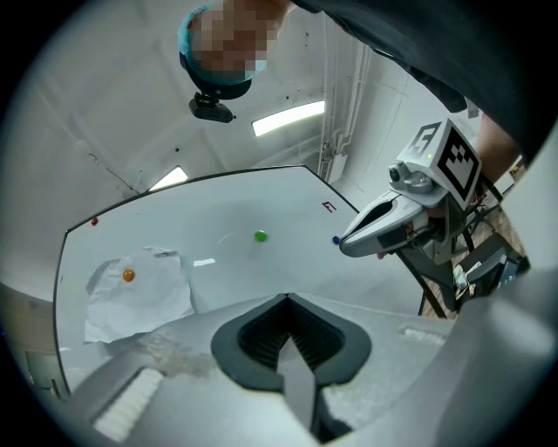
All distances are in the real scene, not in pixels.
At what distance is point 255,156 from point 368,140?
8.981 feet

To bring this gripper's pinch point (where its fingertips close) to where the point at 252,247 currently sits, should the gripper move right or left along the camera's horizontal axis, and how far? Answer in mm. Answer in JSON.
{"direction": "left", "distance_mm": 84}

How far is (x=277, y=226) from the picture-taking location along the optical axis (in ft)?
1.298

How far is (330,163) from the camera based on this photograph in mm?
3131

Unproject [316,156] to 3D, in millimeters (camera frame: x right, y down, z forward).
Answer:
(875, -1771, 3121)

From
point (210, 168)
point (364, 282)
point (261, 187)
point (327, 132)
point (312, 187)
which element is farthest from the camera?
point (327, 132)

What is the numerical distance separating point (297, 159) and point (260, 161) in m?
0.873

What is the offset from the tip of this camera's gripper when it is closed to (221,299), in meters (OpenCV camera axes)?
(-0.131, 0.098, 0.126)

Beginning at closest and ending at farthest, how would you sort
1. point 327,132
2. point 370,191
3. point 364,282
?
point 364,282 < point 327,132 < point 370,191

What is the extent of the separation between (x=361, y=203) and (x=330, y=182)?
3.786ft

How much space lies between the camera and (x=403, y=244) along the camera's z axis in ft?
0.353

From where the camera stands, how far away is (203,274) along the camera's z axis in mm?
255

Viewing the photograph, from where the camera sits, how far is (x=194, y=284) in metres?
0.237

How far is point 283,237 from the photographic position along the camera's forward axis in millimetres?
376

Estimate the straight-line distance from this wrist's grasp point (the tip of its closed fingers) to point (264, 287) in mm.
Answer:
190

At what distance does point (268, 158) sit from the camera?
8.820ft

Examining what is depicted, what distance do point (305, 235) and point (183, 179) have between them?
1693 mm

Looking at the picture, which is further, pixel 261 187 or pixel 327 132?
pixel 327 132

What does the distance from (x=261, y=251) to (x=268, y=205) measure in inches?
7.05

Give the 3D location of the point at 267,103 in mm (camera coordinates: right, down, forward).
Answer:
(-270, -2210, 1878)

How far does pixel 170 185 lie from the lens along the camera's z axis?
0.396m

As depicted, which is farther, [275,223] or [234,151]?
[234,151]

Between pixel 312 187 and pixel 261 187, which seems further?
pixel 312 187

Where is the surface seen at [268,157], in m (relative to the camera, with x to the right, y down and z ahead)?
(-0.308, -1.489, 2.699)

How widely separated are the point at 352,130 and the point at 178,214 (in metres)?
3.542

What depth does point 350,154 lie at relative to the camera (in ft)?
10.312

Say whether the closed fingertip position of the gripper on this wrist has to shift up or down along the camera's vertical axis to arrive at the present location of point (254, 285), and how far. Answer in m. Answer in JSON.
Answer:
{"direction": "down", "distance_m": 0.078}
